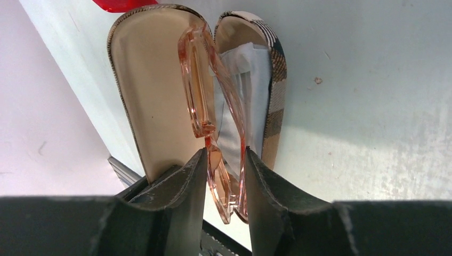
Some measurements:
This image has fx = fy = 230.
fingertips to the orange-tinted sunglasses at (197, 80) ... 5 cm.
